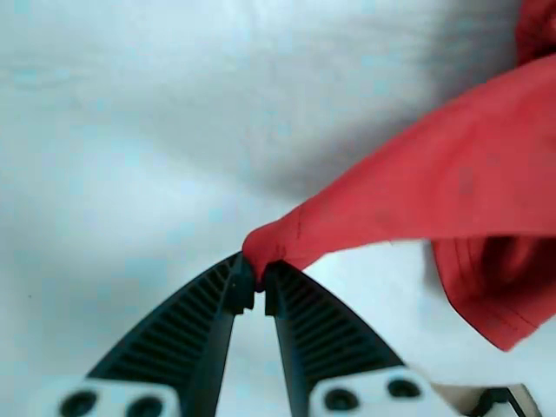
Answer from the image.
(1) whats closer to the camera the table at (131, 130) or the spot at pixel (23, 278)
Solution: It looks like the table at (131, 130) is nearer.
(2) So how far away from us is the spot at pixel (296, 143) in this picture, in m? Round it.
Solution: Approximately 0.18 m.
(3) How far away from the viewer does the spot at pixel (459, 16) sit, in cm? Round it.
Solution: Its depth is about 16 cm.
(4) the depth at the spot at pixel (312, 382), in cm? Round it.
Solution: 8 cm or so.
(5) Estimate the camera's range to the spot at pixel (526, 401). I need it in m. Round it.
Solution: About 0.25 m from the camera.
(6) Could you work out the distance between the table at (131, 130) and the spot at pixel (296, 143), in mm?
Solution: My estimate is 77 mm.
